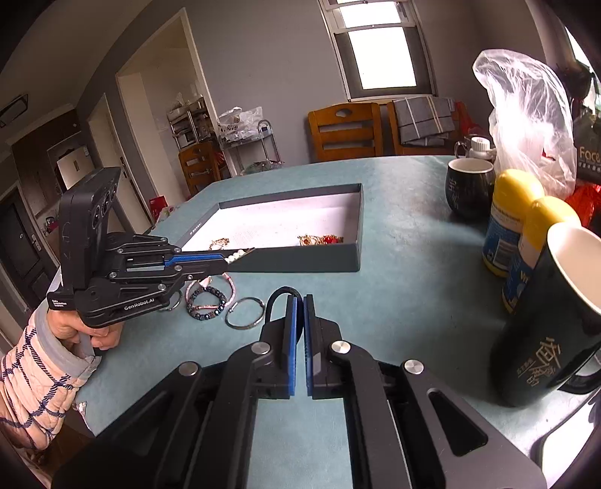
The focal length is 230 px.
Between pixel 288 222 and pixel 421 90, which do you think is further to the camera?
pixel 421 90

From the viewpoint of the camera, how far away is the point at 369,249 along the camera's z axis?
0.947 ft

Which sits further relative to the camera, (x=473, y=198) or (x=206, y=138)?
(x=206, y=138)

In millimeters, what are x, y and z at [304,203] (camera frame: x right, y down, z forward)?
(11, -78, 412)

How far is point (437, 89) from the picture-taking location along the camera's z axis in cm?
88.0

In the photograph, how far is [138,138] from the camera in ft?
5.944

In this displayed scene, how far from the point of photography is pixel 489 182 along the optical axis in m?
0.221

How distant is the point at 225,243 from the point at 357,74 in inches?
52.18

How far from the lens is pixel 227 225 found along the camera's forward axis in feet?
1.487

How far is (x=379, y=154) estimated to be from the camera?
3.744 ft

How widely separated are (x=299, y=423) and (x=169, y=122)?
2952 mm

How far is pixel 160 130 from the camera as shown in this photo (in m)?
2.051

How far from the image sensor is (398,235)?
297 mm

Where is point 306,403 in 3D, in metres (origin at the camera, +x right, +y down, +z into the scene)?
(0.006, 0.123, 0.152)

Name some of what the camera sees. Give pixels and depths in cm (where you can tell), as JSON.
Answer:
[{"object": "pearl hair clip", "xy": [239, 255]}, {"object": "teal table", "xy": [394, 263], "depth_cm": 25.5}, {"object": "hair tie", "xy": [280, 293]}, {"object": "metal ring", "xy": [246, 313]}]

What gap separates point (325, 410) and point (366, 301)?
4.59 inches

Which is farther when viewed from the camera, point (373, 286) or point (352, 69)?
point (352, 69)

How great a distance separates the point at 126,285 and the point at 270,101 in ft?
4.784
